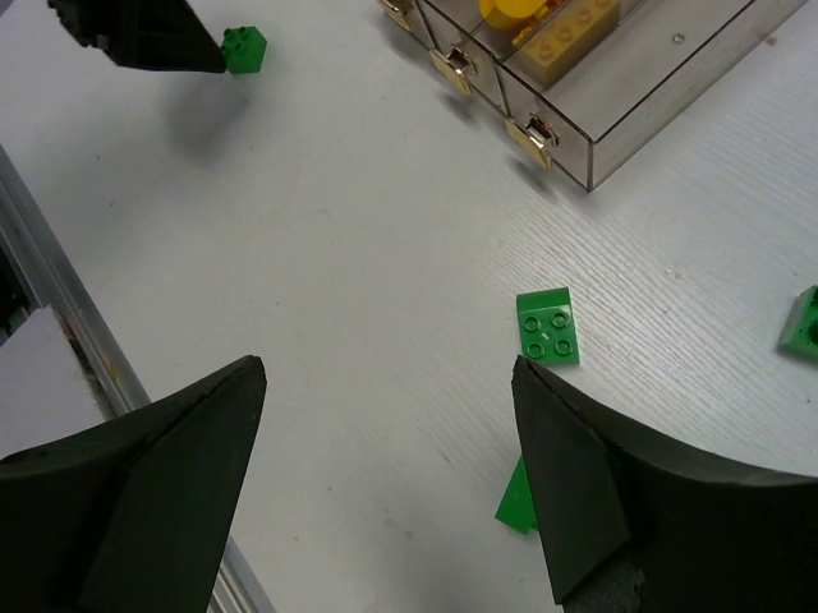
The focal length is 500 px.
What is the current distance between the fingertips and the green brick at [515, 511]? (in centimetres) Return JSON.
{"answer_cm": 15.9}
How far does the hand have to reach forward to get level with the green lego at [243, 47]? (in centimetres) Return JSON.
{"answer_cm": 36.2}
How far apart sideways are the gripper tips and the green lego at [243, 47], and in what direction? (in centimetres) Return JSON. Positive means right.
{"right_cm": -13.8}
